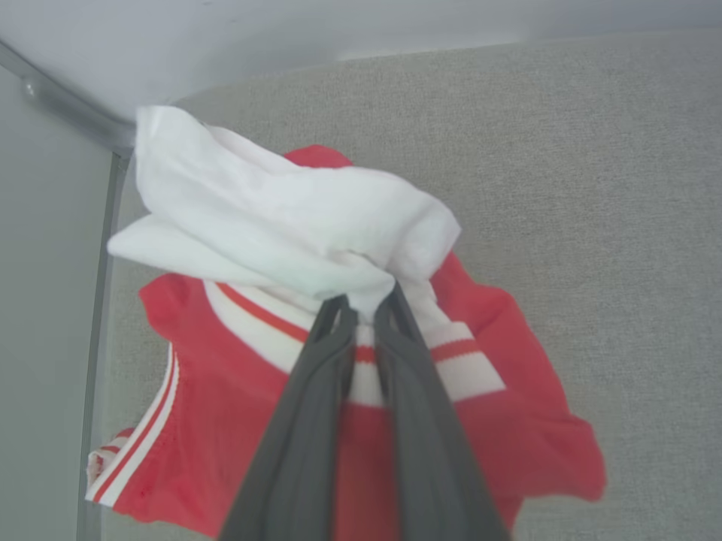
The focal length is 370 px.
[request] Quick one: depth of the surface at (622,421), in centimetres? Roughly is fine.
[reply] That's 21 centimetres.
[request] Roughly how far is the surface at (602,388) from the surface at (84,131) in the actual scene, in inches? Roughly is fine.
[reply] Roughly 29 inches.
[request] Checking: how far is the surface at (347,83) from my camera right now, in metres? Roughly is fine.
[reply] I'd say 0.29 metres.
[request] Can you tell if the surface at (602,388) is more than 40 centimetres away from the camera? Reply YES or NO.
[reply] NO
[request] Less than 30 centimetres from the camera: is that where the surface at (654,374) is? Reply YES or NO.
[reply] YES
